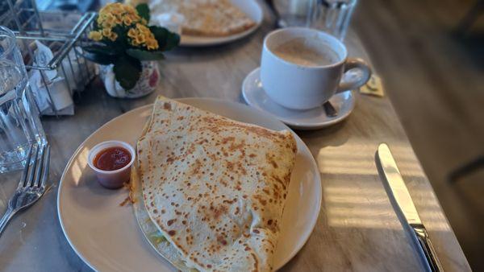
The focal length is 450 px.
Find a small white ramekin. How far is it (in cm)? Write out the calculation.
Position in the image: (114, 174)
Opposite edges: (106, 141), (116, 188)
Size in the image = √((116 - 106)² + (188 - 141)²) = 48 px
Physical size ≈ 5.1 cm
Distance from the camera = focal length × physical size / size in the image = 450 × 5.1 / 48 = 47.8 cm
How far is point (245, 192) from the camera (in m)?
0.440
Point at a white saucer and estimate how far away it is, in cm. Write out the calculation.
Position in the image: (294, 115)
Opposite edges: (242, 94), (346, 117)
Size in the image = √((346 - 242)² + (117 - 94)²) = 107 px
Physical size ≈ 14.1 cm
Distance from the camera = focal length × physical size / size in the image = 450 × 14.1 / 107 = 59.3 cm
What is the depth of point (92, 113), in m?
0.582
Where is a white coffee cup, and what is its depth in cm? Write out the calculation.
Position in the image: (305, 75)
Opposite edges: (260, 68), (370, 72)
Size in the image = √((370 - 260)² + (72 - 68)²) = 110 px
Physical size ≈ 13.6 cm
Distance from the camera = focal length × physical size / size in the image = 450 × 13.6 / 110 = 55.6 cm
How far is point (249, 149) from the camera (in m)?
0.477
